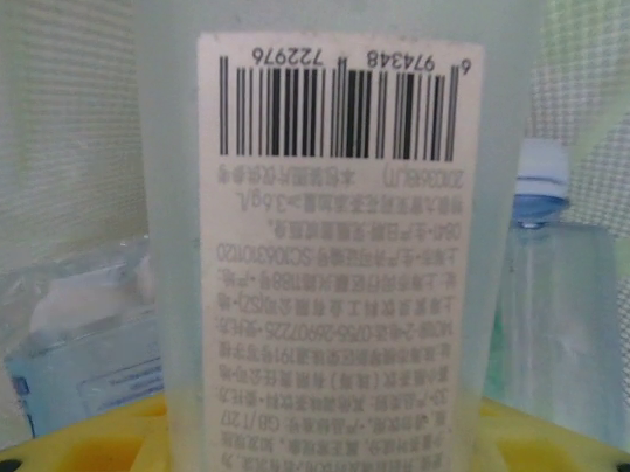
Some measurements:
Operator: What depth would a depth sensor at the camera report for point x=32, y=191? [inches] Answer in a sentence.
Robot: Its depth is about 4.6 inches.
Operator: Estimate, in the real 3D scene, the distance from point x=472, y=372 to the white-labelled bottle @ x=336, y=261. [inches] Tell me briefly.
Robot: Close to 1.0 inches.
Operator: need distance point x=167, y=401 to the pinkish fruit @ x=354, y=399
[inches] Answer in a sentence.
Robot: I'd need a view that shows the pinkish fruit, and this one doesn't.
